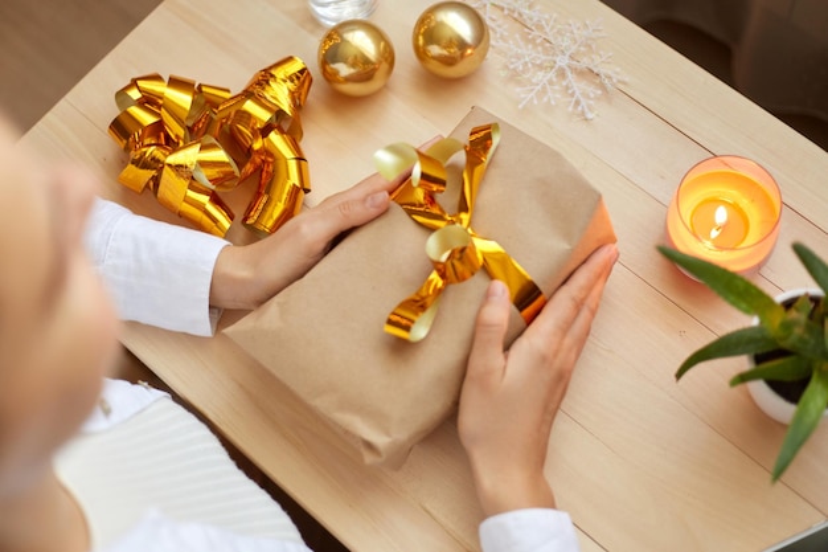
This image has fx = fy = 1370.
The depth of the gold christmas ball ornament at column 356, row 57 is 100.6cm.
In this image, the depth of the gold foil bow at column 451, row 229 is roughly 90.0cm.
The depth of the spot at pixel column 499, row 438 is 91.6cm.
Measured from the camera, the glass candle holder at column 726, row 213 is 97.7cm away.
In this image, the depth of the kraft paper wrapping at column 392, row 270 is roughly 92.6cm.
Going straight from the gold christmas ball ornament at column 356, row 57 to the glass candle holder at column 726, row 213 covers 29.2cm.
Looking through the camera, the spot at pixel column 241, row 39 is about 108.0cm away.
